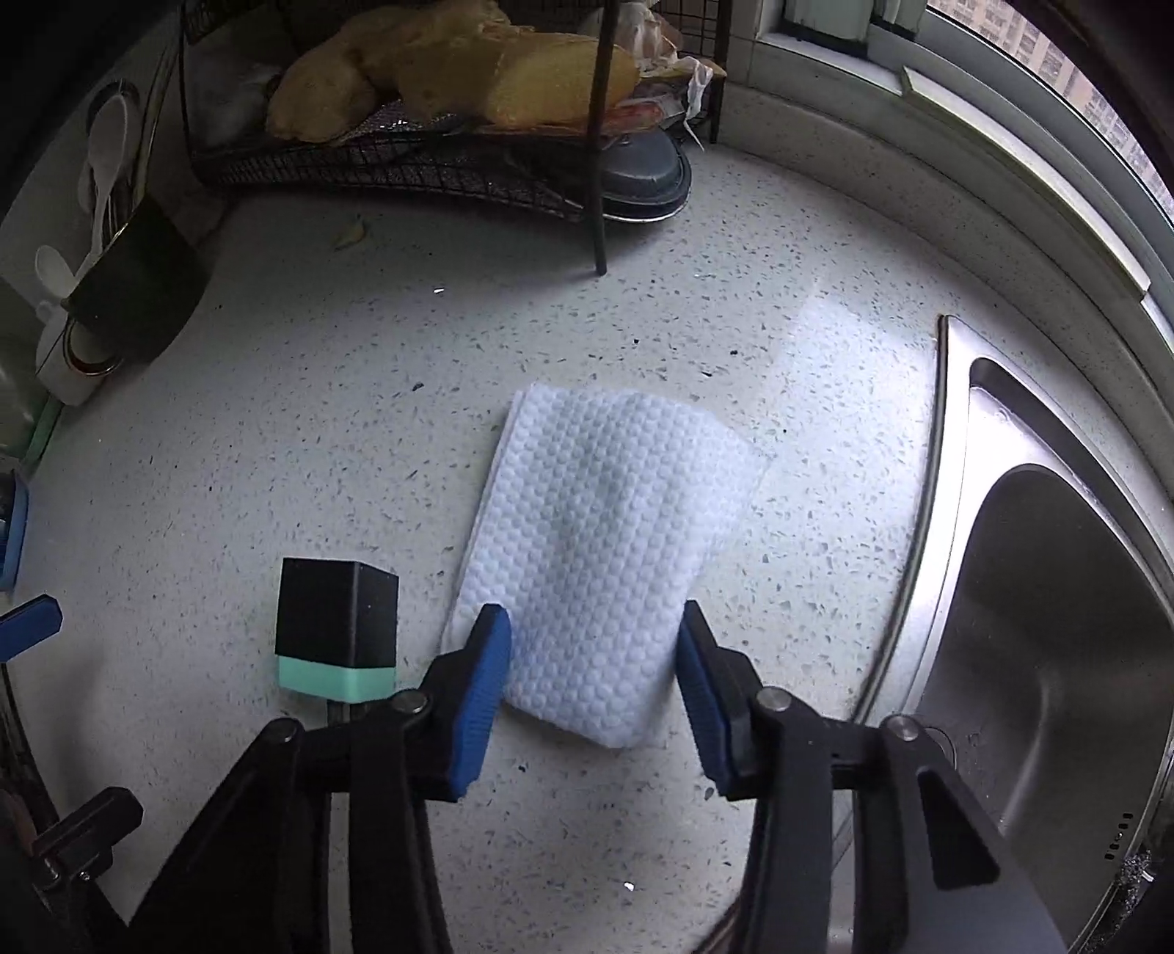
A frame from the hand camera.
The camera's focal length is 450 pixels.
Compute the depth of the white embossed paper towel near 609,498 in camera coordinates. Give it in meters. 0.122 meters or so.
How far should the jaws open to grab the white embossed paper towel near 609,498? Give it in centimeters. My estimate is 6.4 centimeters.
